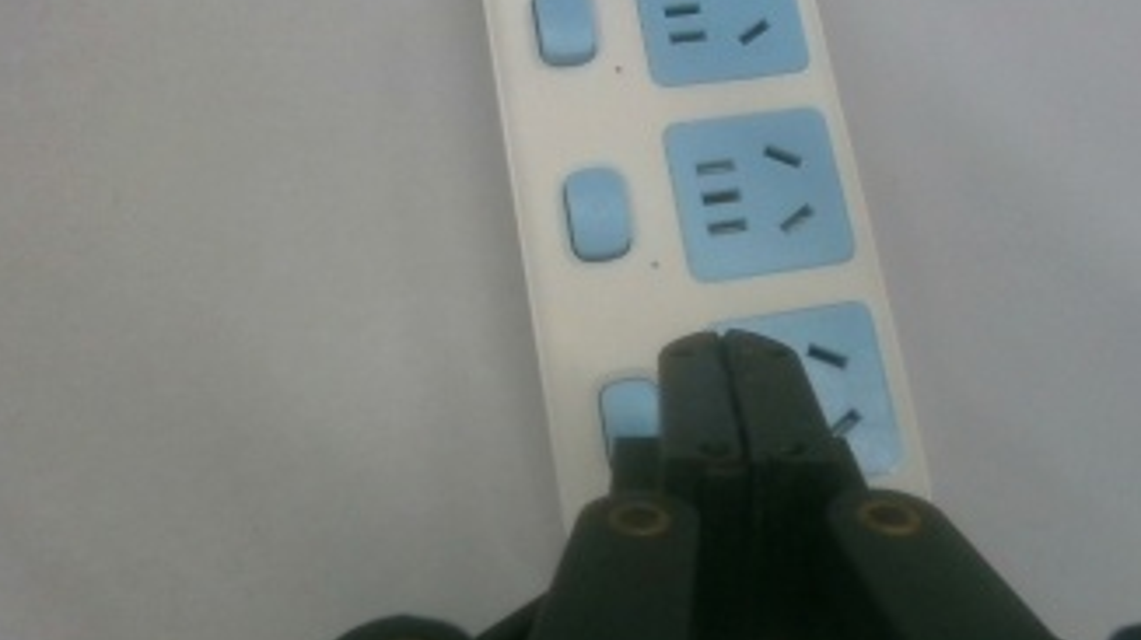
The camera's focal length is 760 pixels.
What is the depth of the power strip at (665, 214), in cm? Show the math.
Real span ≈ 6.8 cm
Edge pixels: (522, 237), (858, 185)
Span in pixels = sqrt((858 - 522)^2 + (237 - 185)^2) = 340 px
Distance from the camera = focal length * real span / span in pixels = 760 * 6.8 / 340 = 15.2 cm
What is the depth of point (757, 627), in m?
0.079
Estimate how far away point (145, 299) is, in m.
0.164
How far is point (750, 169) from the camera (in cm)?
15.2
